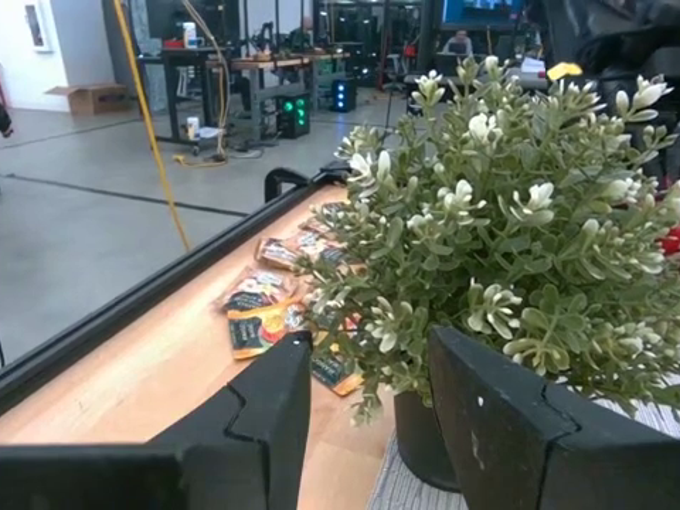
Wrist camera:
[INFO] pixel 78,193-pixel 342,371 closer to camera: pixel 342,371
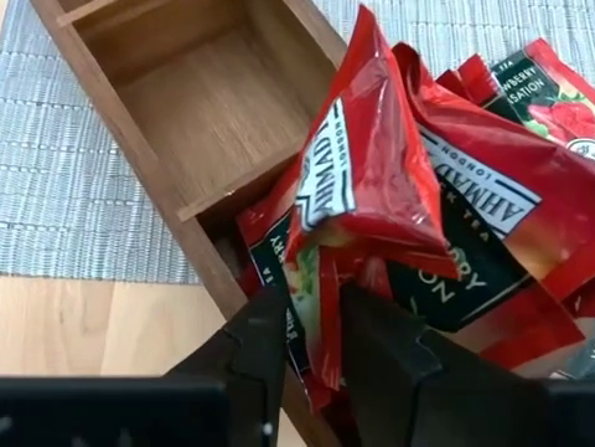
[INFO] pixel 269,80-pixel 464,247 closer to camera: pixel 464,247
